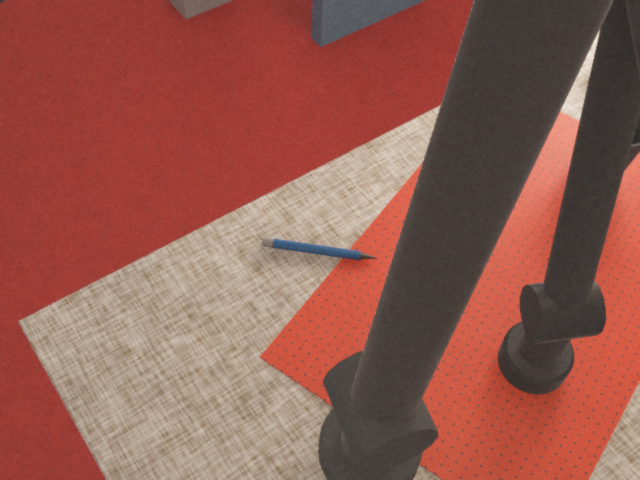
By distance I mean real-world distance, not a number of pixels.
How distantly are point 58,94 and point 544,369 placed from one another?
1.915 m

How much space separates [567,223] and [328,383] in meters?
0.259

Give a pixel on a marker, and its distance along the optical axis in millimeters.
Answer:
[315,249], 980 millimeters

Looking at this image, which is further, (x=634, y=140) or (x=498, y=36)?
(x=634, y=140)

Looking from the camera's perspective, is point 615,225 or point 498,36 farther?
point 615,225

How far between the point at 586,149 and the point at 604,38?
0.096 m

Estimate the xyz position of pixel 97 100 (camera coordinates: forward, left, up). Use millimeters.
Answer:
(2399, 648, 406)

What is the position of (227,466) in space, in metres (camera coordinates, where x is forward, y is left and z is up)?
(0.838, 0.094, -0.230)

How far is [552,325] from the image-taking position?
0.789 metres

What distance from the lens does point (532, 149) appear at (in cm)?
43.9

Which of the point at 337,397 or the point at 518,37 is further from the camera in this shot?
the point at 337,397

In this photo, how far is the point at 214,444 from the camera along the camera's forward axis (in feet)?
2.792

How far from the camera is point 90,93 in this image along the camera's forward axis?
2414 mm

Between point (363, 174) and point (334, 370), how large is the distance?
0.378 meters

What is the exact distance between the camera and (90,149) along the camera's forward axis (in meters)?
2.292

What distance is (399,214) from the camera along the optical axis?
1.028m

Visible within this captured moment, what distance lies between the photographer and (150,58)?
8.226 feet

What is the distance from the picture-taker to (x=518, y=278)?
981 mm
